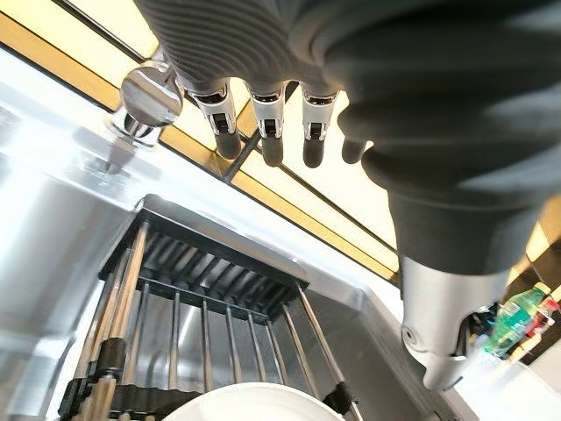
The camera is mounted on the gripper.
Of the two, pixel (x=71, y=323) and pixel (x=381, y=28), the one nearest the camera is pixel (x=381, y=28).
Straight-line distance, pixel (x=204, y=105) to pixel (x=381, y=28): twelve centimetres.
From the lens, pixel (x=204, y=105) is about fourteen centimetres away.
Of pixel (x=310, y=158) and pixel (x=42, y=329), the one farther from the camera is pixel (x=310, y=158).
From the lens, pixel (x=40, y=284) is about fourteen centimetres away.
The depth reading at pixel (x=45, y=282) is fourteen centimetres.
